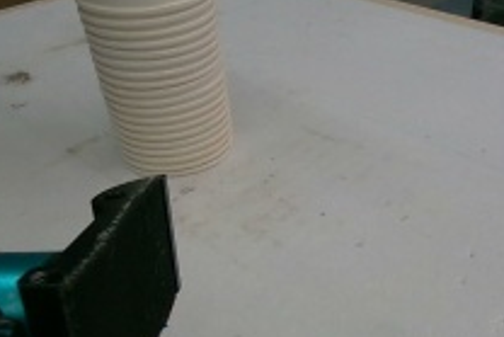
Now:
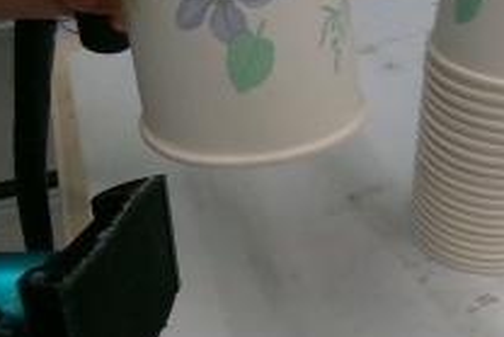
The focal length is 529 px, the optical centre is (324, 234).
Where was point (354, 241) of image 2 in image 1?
[79, 179]
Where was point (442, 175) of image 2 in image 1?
[124, 100]
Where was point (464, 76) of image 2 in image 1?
[104, 12]
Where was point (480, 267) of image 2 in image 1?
[182, 170]
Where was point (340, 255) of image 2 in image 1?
[66, 192]
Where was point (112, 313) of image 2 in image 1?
on the gripper
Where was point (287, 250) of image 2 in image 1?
[17, 200]
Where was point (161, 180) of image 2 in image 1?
on the gripper
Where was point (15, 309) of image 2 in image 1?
on the gripper
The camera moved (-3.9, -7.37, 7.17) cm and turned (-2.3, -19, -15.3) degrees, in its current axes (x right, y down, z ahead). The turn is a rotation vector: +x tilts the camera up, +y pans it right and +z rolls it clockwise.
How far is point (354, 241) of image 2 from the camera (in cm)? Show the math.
Match in image 1: (79, 179)
Lens distortion: small
Corrected for the turn = (79, 179) rotated by (2.3, 19, 15.3) degrees = (290, 127)
Disparity in y = 127 - 241 = -114 px
Pixels from centre = 127 - 234 = -107 px
Depth = (focal length · move down - pixels from centre · move ahead) / disparity = (529 · (-7.37) - (-107) · 7.17) / (-114) = (-3898.73 - (-767.19)) / (-114) = -3131.54 / (-114) = 27.5 cm
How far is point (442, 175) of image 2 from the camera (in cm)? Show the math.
Match in image 1: (124, 100)
Lens distortion: small
Corrected for the turn = (124, 100) rotated by (2.3, 19, 15.3) degrees = (348, 62)
Disparity in y = 62 - 175 = -113 px
Pixels from centre = 62 - 234 = -172 px
Depth = (focal length · move down - pixels from centre · move ahead) / disparity = (529 · (-7.37) - (-172) · 7.17) / (-113) = (-3898.73 - (-1233.24)) / (-113) = -2665.49 / (-113) = 23.6 cm
